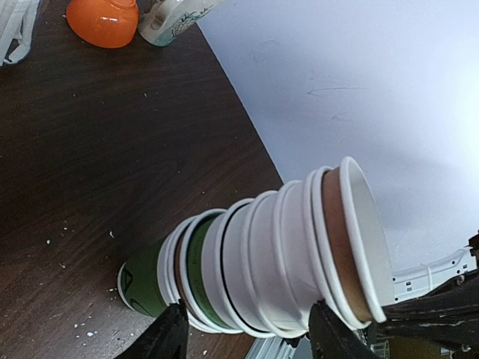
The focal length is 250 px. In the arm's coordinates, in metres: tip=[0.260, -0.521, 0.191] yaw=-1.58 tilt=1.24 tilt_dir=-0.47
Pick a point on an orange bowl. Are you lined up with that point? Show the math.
Orange bowl: at (105, 22)
Going straight down, the gripper lands at: (99, 307)
Gap right in the image ~ -0.132 m (measured parallel to the ground, though from here the point appears right of the landing spot)
Gap up in the image ~ 0.304 m
Image right, in the arm's axes = (cos(yaw), sin(yaw)) = (cos(-1.58), sin(-1.58)) = (-0.009, -1.000)
Image up, in the arm's axes = (-sin(yaw), cos(yaw)) = (1.000, -0.009)
Move = gap right * image right + gap up * image up = -0.132 * (-0.009, -1.000) + 0.304 * (1.000, -0.009) = (0.305, 0.129) m
Target = tip + move = (0.260, -0.521) + (0.305, 0.129) = (0.565, -0.392) m
Length of the move = sqrt(0.305**2 + 0.129**2) = 0.331 m
Lined up (within 0.02 m)? 0.331 >= 0.02, so no
